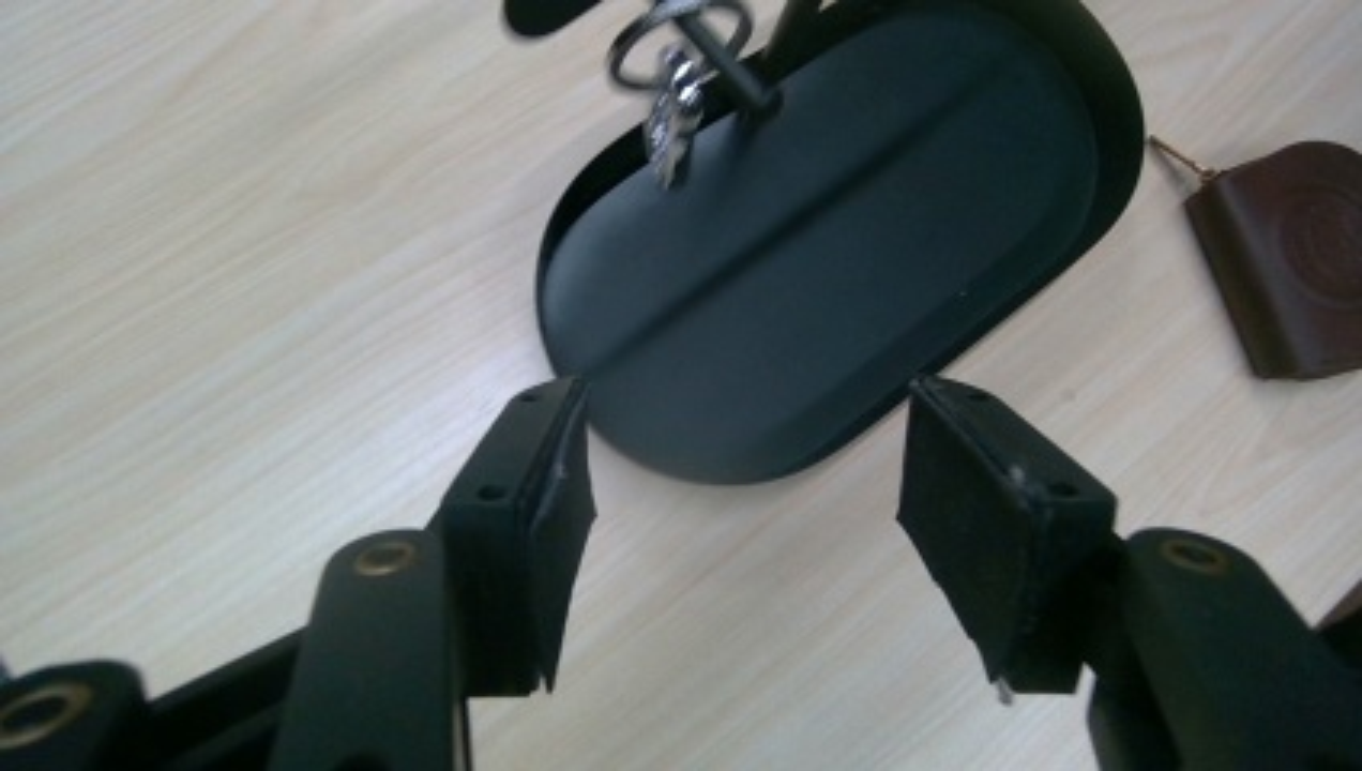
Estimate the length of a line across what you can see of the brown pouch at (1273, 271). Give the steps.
True size ≈ 10.3 cm
Edge pixels: (1273, 155), (1273, 377)
Apparent size = 377 - 155 = 222 px
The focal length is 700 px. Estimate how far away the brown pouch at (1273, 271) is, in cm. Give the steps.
Distance = focal length · true size / apparent size = 700 · 10.3 / 222 = 32.5 cm
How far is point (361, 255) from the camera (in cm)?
28.9
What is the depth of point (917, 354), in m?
0.311
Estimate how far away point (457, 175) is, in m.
0.300
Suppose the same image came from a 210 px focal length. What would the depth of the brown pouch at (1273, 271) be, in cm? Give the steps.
Distance = focal length · true size / apparent size = 210 · 10.3 / 222 = 9.7 cm
